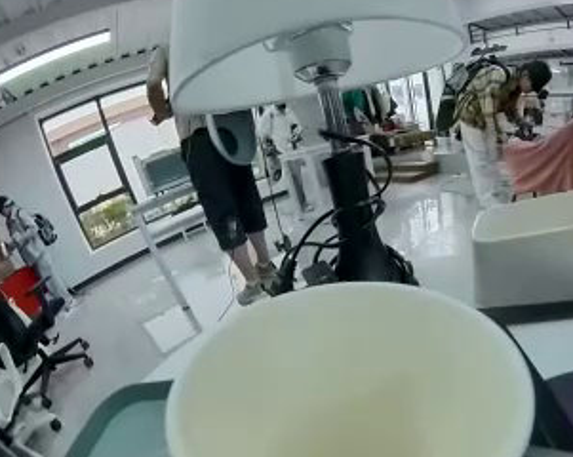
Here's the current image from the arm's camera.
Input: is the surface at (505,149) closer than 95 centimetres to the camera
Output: No.
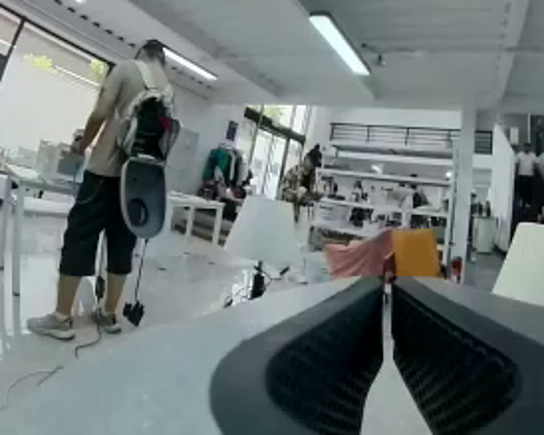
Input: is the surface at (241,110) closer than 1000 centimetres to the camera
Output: Yes.
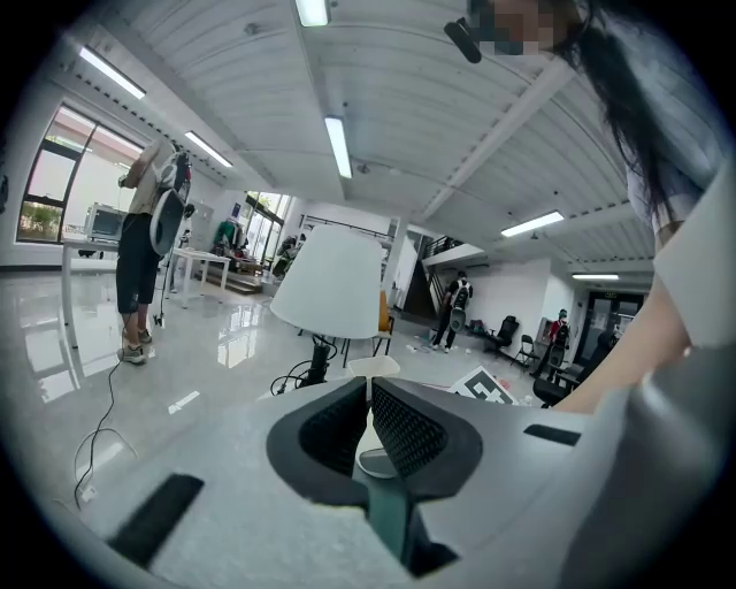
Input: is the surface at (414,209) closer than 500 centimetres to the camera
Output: Yes.
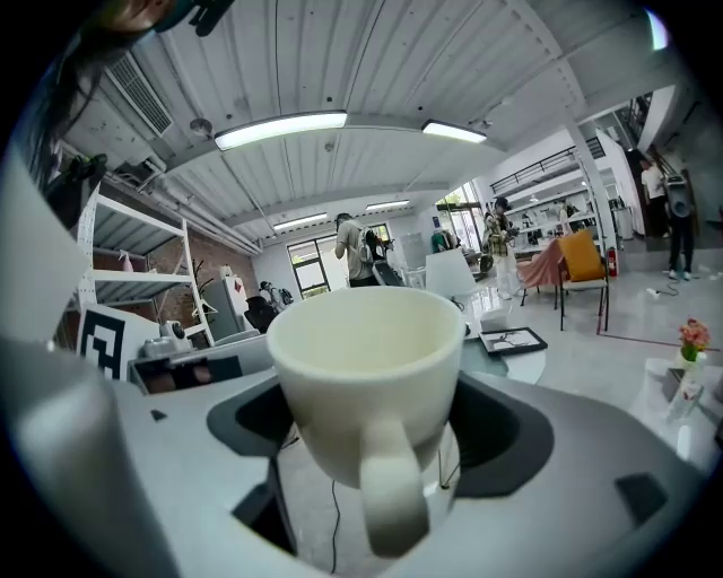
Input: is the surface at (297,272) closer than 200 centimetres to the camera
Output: No.
